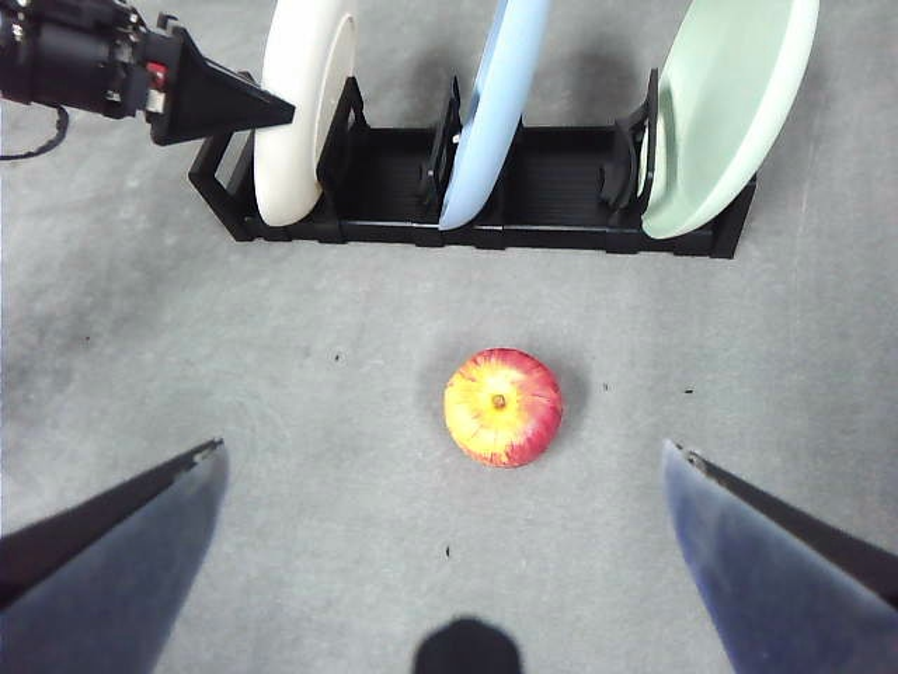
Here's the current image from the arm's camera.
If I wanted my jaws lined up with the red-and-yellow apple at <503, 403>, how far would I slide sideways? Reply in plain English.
For the fingers to line up with the red-and-yellow apple at <503, 403>, the hand should shift 1.0 inches to the right.
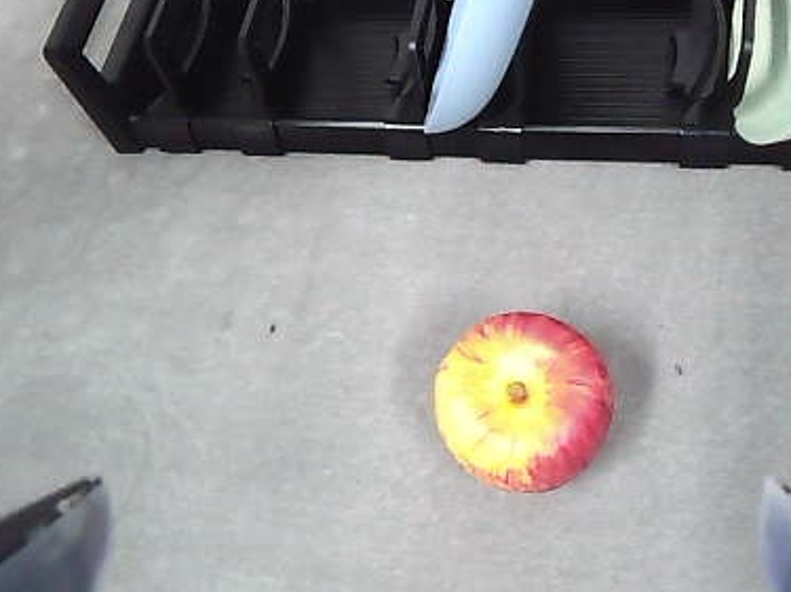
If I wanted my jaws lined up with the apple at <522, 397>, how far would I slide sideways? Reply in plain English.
For the fingers to line up with the apple at <522, 397>, the hand should shift 1.0 inches to the right.
